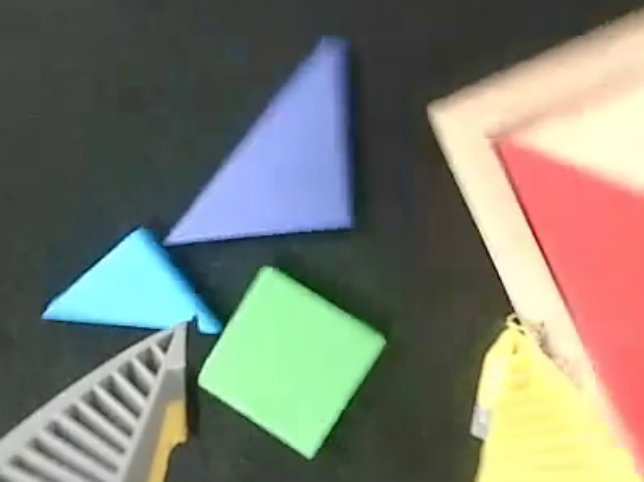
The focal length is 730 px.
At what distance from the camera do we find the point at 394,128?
18.4cm

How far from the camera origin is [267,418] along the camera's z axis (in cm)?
18.0

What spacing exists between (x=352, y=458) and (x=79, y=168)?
0.103m

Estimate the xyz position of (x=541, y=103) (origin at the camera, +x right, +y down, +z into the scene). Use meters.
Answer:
(0.051, -0.032, 0.181)

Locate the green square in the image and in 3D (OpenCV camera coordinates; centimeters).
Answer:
(291, 357), at (-0.7, 2.8, 17.9)

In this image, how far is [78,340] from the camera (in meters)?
0.190

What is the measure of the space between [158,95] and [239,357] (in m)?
0.070

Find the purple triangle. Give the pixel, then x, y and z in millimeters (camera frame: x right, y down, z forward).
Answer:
(280, 170), at (-10, -17, 178)

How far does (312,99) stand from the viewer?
178 millimetres

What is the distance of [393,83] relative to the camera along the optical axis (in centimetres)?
18.4

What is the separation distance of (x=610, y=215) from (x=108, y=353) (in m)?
0.128

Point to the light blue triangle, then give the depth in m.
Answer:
[125, 290], 0.181 m

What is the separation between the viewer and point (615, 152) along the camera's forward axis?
18.0 cm

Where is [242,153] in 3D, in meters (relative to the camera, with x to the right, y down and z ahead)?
(-0.019, -0.021, 0.179)

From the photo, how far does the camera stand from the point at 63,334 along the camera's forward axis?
0.624ft

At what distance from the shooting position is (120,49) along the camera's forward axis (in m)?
0.188

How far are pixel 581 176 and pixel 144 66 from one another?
0.110m
